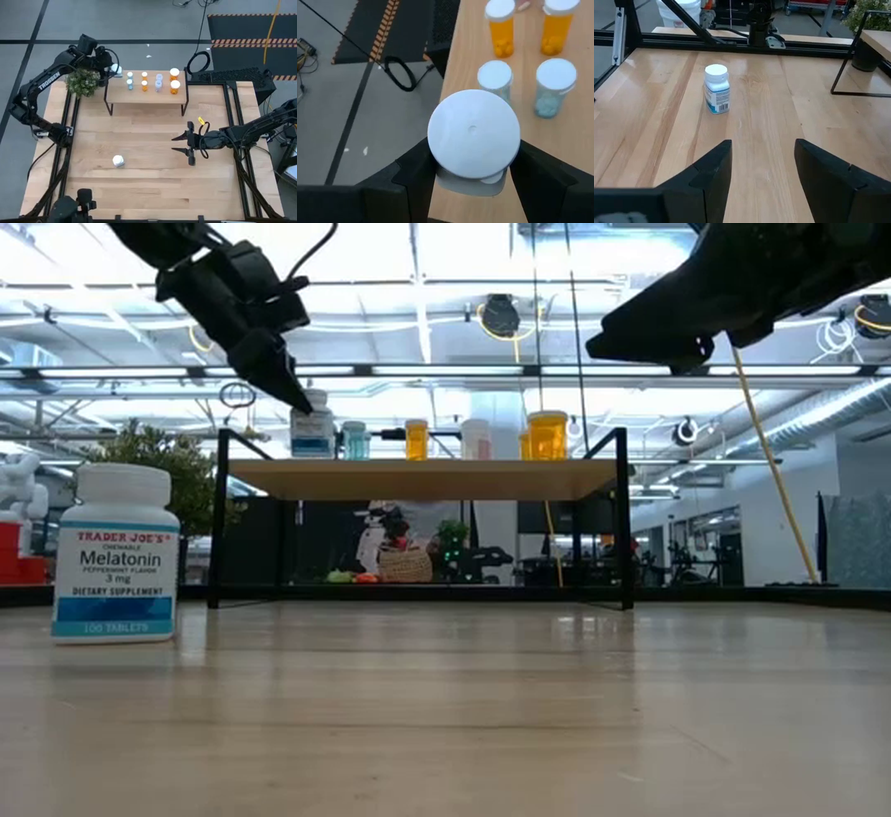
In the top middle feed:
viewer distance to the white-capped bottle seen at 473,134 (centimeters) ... 8.1
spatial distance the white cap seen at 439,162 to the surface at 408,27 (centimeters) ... 189.8
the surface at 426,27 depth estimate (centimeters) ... 172.0
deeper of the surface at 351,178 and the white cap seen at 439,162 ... surface at 351,178
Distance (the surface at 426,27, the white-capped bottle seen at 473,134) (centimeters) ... 180.1
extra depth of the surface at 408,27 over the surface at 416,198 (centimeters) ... 171.9
